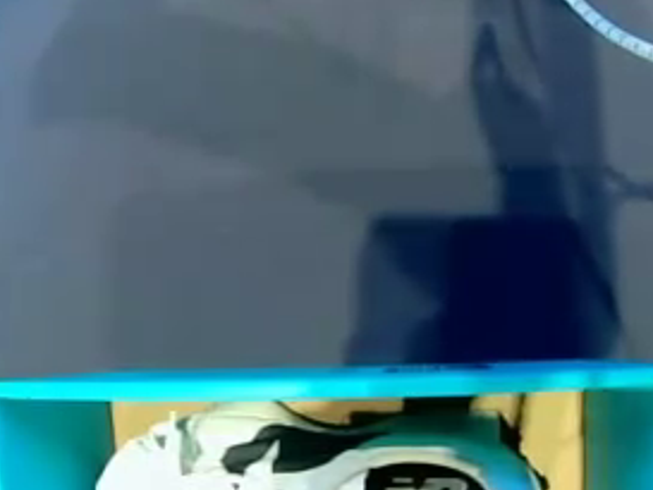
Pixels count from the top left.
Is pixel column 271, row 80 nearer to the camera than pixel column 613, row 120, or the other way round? Pixel column 613, row 120
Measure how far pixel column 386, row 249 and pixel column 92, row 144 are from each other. 28.9 cm
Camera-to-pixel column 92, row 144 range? 42.8 cm
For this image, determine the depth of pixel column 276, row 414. 31.2 cm
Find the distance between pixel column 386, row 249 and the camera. 35.4 cm
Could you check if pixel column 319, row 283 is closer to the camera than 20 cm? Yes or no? No
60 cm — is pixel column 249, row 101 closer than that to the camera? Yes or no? Yes
